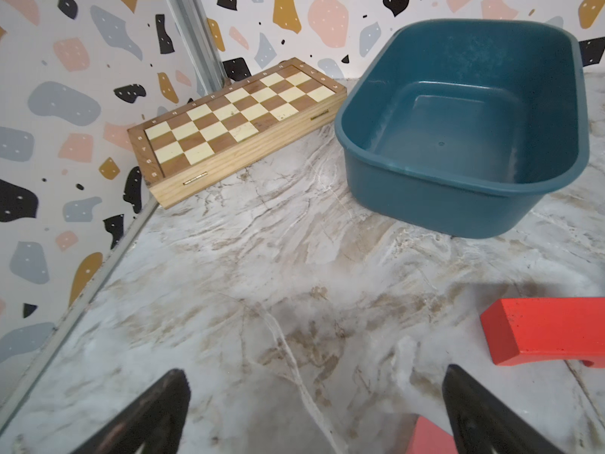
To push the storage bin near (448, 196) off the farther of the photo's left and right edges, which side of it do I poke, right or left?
right
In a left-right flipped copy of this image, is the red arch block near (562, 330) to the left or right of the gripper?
left
